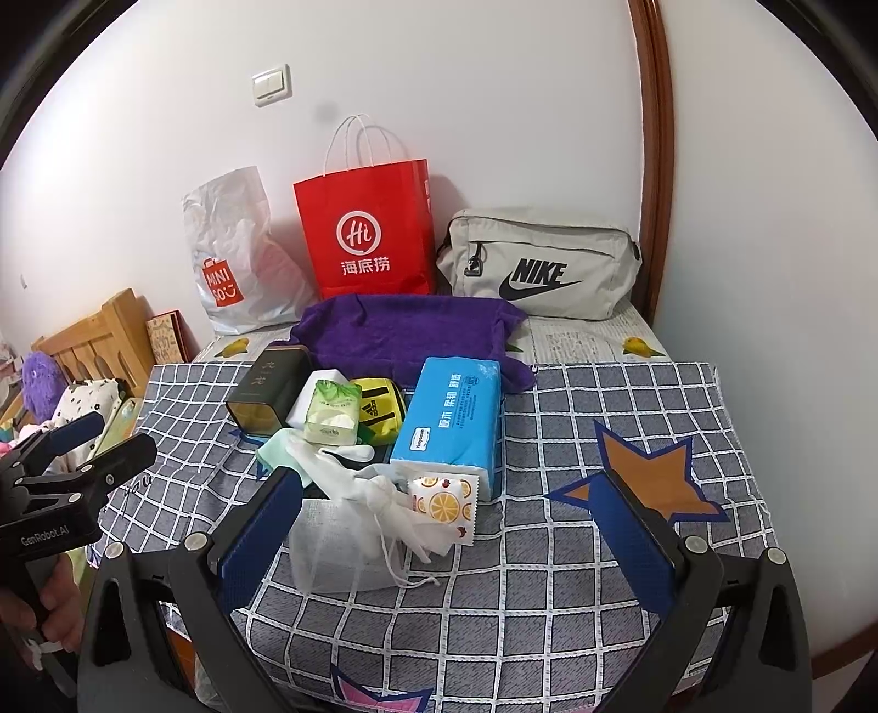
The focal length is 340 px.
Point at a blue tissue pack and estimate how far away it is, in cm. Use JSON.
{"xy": [449, 426], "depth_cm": 30.9}
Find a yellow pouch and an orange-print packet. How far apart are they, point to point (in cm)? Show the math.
Yellow pouch: pixel (382, 407), depth ≈ 40.0 cm
Orange-print packet: pixel (443, 496), depth ≈ 28.1 cm
Offset across the image ≈ 9.9 cm
Depth offset = 40.0 − 28.1 = 11.9 cm
Distance = √(offset across the image² + depth offset²) = √(9.9² + 11.9²) = 15.5 cm
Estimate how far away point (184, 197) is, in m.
0.412
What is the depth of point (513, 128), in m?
0.535
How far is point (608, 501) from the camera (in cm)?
9.0
